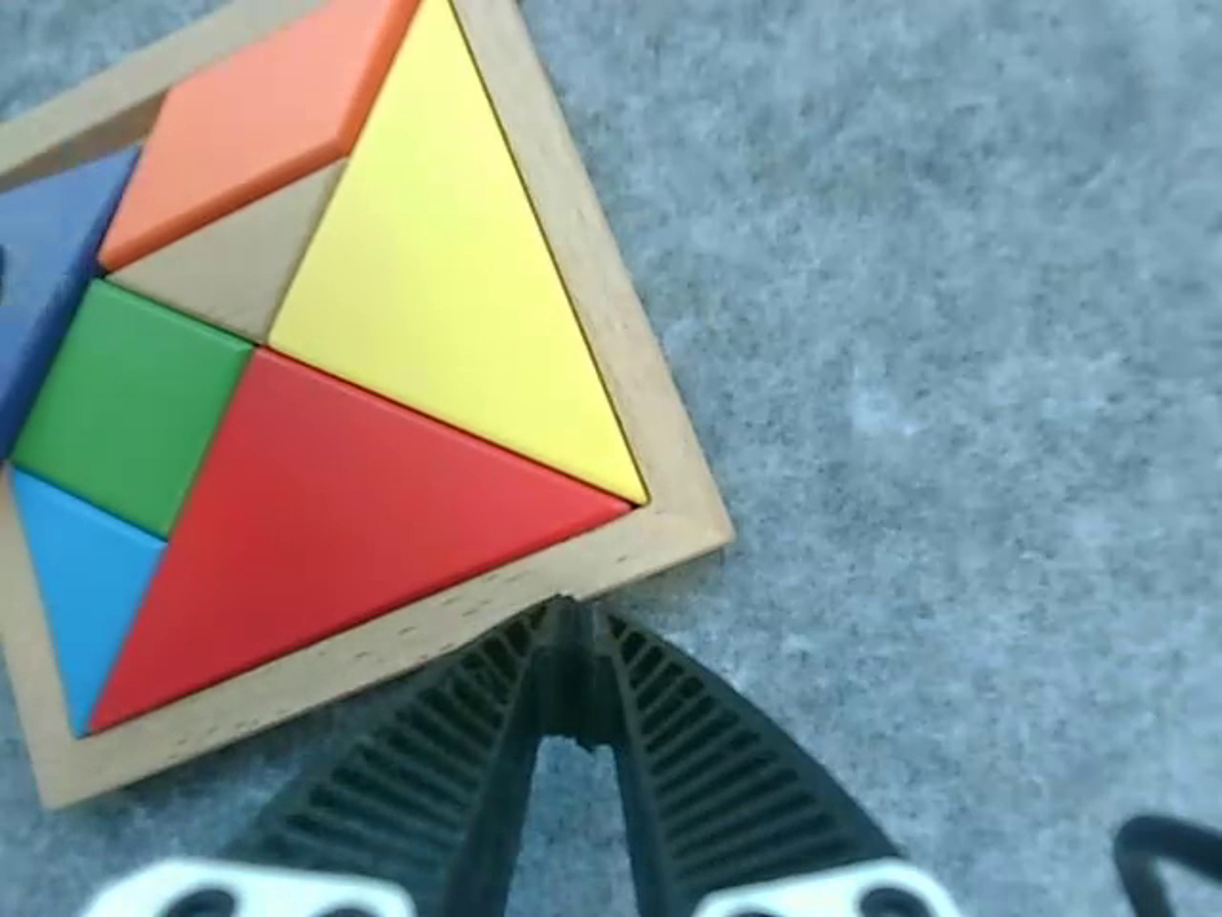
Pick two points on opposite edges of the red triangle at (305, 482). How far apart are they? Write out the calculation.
Real size ≈ 4.7 cm
Opposite edges: (253, 356), (362, 619)
Apparent size = √((362 - 253)² + (619 - 356)²) = 285 px
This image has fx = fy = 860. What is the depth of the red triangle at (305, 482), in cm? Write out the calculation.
Distance = focal length · real size / apparent size = 860 · 4.7 / 285 = 14.2 cm
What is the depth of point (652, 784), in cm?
8.8
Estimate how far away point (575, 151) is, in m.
0.147
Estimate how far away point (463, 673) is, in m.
0.103
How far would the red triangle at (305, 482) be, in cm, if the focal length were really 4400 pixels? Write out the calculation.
Distance = focal length · real size / apparent size = 4400 · 4.7 / 285 = 72.6 cm
